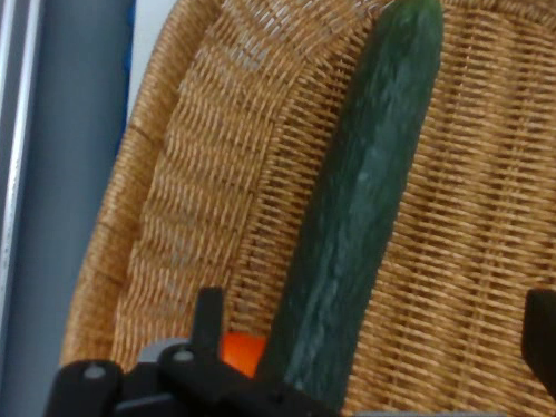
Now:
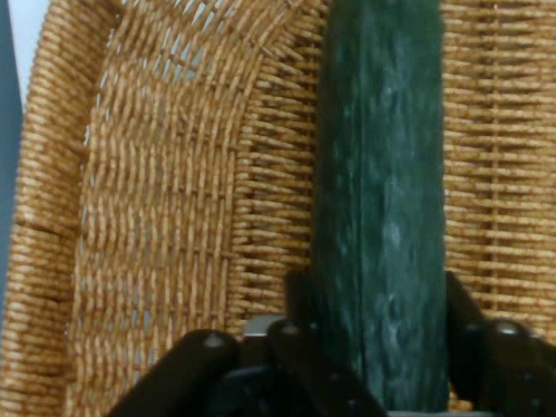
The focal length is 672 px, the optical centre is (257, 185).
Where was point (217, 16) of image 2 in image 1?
[281, 29]
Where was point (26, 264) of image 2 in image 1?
[129, 153]
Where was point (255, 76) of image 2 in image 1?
[298, 74]
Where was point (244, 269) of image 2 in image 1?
[262, 201]
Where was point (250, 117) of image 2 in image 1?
[288, 101]
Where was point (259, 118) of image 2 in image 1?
[294, 103]
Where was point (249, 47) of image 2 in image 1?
[297, 54]
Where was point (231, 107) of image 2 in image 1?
[277, 92]
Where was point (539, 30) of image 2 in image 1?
[492, 77]
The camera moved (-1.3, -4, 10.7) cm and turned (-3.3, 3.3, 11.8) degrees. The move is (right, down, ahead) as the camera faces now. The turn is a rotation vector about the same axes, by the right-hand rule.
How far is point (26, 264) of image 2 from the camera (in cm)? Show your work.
Match in image 1: (129, 153)
Lens distortion: small
Without the rotation = (129, 153) rotated by (3.3, -3.3, -11.8) degrees = (80, 145)
Shift in y = 145 - 264 = -119 px
Pixels from centre = 145 - 185 = -40 px
Depth = (focal length × move down - pixels from centre × move ahead) / shift = (672 × (-4) - (-40) × 10.7) / (-119) = (-2688 - (-428)) / (-119) = -2260 / (-119) = 19.0 cm
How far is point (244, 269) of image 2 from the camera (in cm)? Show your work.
Match in image 1: (262, 201)
Lens distortion: small
Without the rotation = (262, 201) rotated by (3.3, -3.3, -11.8) degrees = (223, 165)
Shift in y = 165 - 269 = -104 px
Pixels from centre = 165 - 185 = -20 px
Depth = (focal length × move down - pixels from centre × move ahead) / shift = (672 × (-4) - (-20) × 10.7) / (-104) = (-2688 - (-214)) / (-104) = -2474 / (-104) = 23.8 cm
